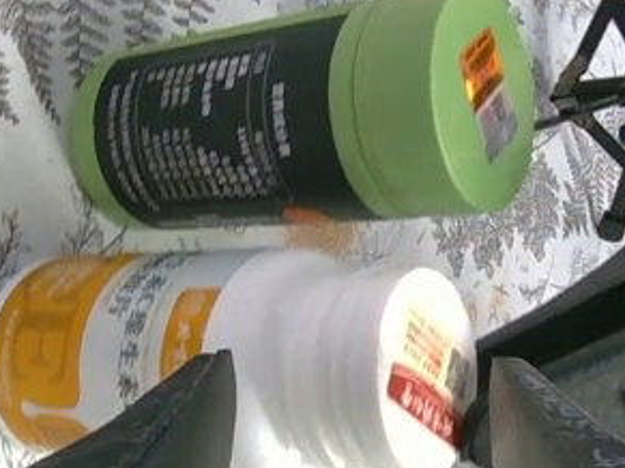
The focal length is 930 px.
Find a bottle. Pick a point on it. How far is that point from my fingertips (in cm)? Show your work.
Where the fingertips would meet: at (358, 377), depth ~ 14.9 cm
Bottle: at (331, 112), depth ~ 18.9 cm
Ahead = object depth - fingertip depth = 18.9 - 14.9 = 4.0 cm
Right of the fingertips ~ -0.6 cm
Down from the fingertips ~ -4.9 cm
Total distance = sqrt(ahead**2 + right**2 + down**2) = sqrt(4.0**2 + (-0.6)**2 + (-4.9)**2) = 6.4 cm
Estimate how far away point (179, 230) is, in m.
0.246
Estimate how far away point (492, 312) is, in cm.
44.0
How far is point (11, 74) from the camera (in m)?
0.222
